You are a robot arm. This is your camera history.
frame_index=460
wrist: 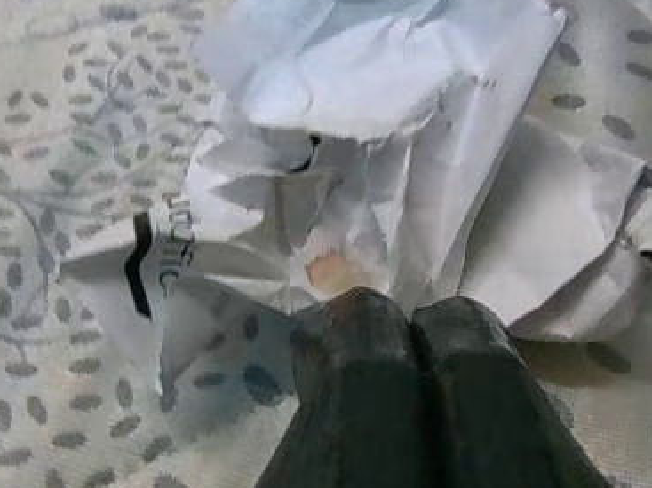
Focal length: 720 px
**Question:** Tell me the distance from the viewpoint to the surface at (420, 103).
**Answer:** 11.8 centimeters.

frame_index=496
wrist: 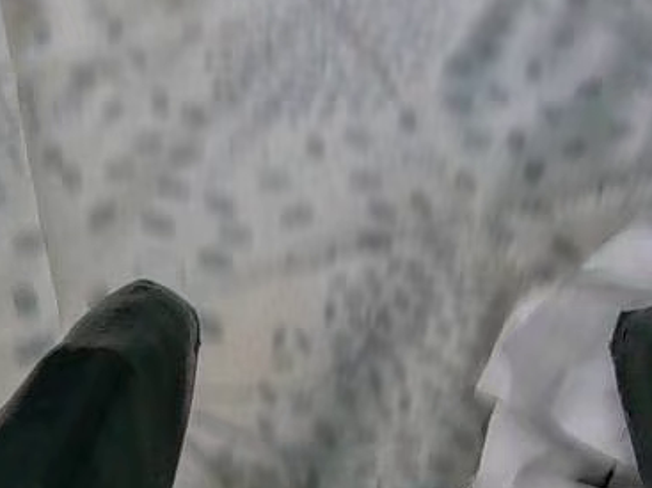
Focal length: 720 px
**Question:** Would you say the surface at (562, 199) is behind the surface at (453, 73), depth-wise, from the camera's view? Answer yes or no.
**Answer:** No.

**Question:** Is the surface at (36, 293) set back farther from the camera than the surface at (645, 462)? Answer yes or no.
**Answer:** Yes.

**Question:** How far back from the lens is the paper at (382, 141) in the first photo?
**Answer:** 11.6 centimeters.

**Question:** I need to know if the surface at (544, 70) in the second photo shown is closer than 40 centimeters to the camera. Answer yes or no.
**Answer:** Yes.

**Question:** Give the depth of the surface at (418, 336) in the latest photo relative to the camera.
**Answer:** 14.8 centimeters.

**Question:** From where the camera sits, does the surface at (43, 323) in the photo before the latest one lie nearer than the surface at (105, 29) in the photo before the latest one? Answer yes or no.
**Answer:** Yes.

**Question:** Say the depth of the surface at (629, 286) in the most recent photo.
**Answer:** 11.7 centimeters.

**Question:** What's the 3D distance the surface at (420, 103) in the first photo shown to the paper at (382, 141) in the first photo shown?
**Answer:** 0.9 centimeters.

